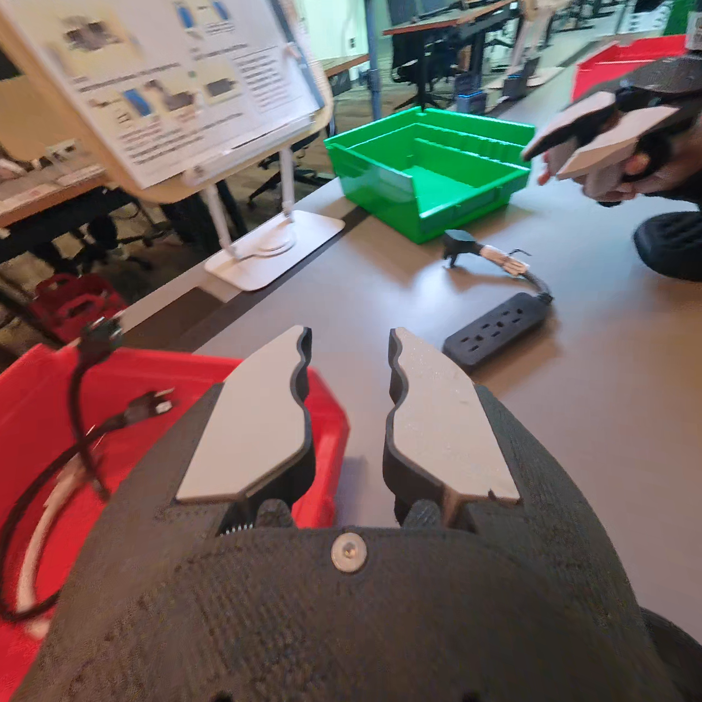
**Question:** which is deeper the spot at 144,264 or the spot at 519,320
**Answer:** I think the spot at 144,264.

**Question:** What's the camera's distance to the spot at 694,140?
**Answer:** About 0.261 meters from the camera.

**Question:** How distant is the spot at 144,264 from the spot at 519,320?
**Answer:** About 2.418 meters, straight-line.

**Question:** I'm trying to tell which is farther from the camera, the spot at 265,109 or the spot at 31,520.
**Answer:** It would be the spot at 265,109.

**Question:** is the spot at 239,591 behind the spot at 123,220 depth-wise
Answer yes or no.
**Answer:** no

**Question:** How far is the spot at 694,140 to the spot at 265,109?
**Answer:** The distance is about 0.458 meters.

**Question:** distance the spot at 123,220 and the spot at 239,591
**Answer:** My estimate is 3.636 meters.

